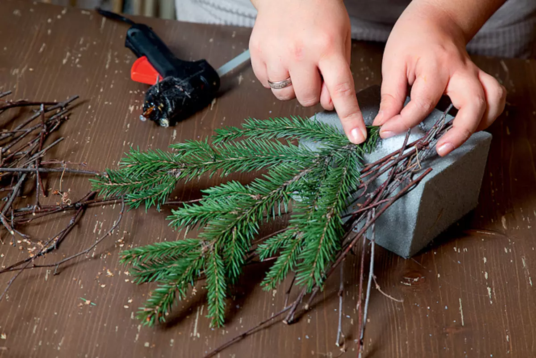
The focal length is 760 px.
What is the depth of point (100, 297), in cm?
60.0
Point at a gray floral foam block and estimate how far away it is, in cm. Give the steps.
Pixel: (434, 187)
Endpoints: (370, 87), (447, 227)
Size in the image = √((447 - 370)² + (227 - 87)²) = 160 px
True size ≈ 13.5 cm
Depth = focal length · true size / size in the image = 760 · 13.5 / 160 = 64.1 cm
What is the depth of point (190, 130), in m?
0.77
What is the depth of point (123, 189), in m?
0.64
